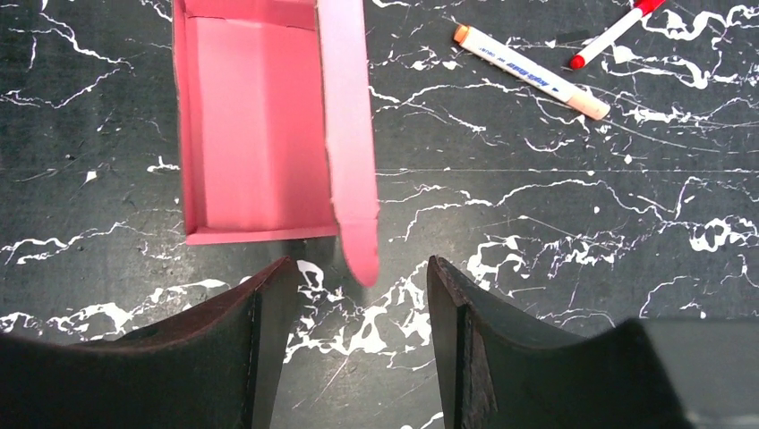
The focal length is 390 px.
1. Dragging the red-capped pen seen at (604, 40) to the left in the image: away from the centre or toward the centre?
Toward the centre.
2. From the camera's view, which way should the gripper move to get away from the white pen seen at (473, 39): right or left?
Left.
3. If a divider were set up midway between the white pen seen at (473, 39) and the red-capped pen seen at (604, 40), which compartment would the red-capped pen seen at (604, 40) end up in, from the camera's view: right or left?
Right.
